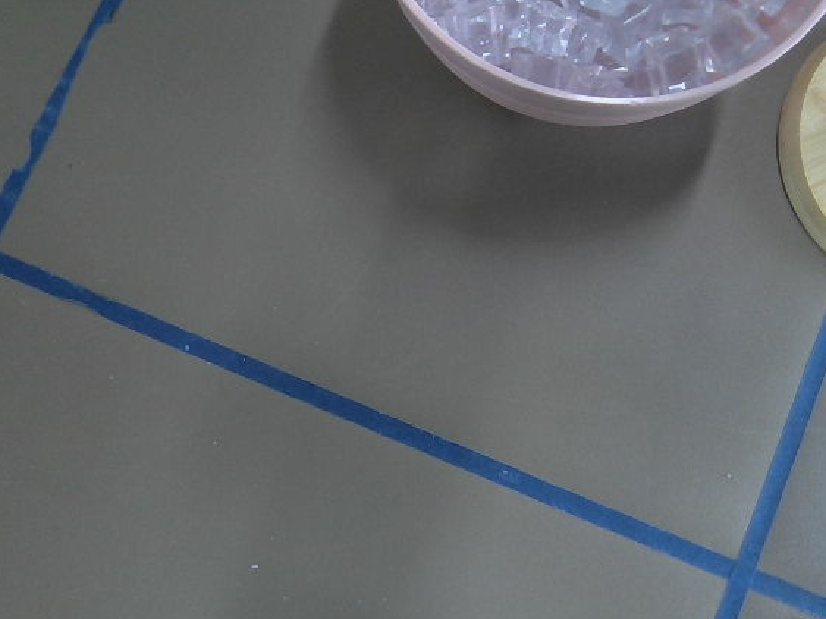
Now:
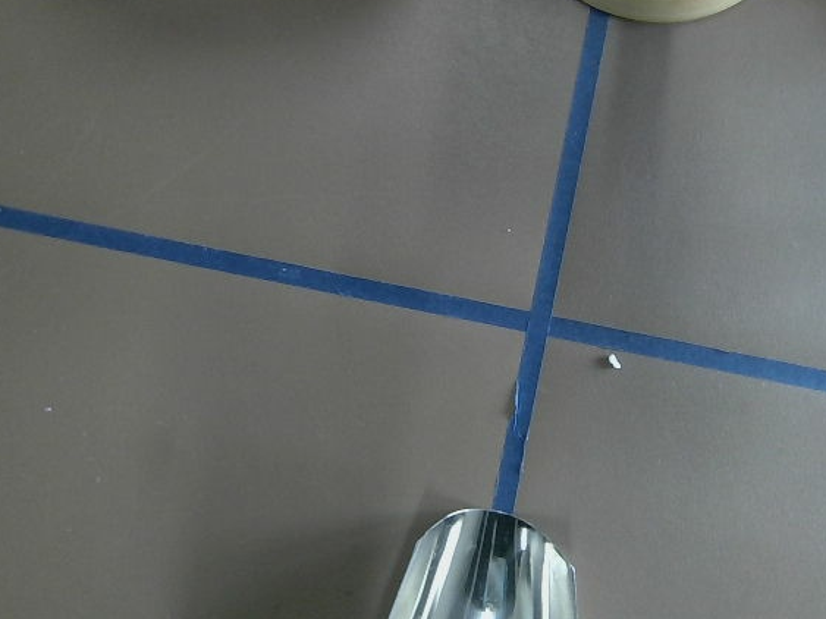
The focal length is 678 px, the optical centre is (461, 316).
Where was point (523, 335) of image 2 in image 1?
[725, 583]
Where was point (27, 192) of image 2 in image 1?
[272, 348]
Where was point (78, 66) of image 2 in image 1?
[343, 234]
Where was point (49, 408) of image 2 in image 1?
[255, 565]
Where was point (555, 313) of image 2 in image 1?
[760, 566]
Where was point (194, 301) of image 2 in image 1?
[413, 486]
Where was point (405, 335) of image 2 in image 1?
[610, 560]
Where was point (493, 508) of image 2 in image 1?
out of view
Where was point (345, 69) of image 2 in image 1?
[596, 285]
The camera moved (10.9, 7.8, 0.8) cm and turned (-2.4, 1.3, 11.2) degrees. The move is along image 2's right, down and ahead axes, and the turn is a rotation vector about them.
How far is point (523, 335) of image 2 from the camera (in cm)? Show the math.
Match in image 1: (725, 583)
Lens distortion: small
Without the rotation = (725, 583) rotated by (2.4, -1.3, -11.2) degrees = (747, 495)
Disparity in x = 747 - 523 = 224 px
Pixels from centre = 747 - 461 = 286 px
Depth = (focal length * move right - pixels from centre * move ahead) / disparity = (678 * 10.9 - 286 * 0.8) / 224 = (7390.2 - 228.8) / 224 = 7161.4 / 224 = 32.0 cm
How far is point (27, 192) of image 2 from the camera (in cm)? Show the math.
Match in image 1: (272, 348)
Lens distortion: small
Without the rotation = (272, 348) rotated by (2.4, -1.3, -11.2) degrees = (263, 358)
Disparity in x = 263 - 27 = 236 px
Pixels from centre = 263 - 461 = -198 px
Depth = (focal length * move right - pixels from centre * move ahead) / disparity = (678 * 10.9 - (-198) * 0.8) / 236 = (7390.2 - (-158.4)) / 236 = 7548.6 / 236 = 32.0 cm
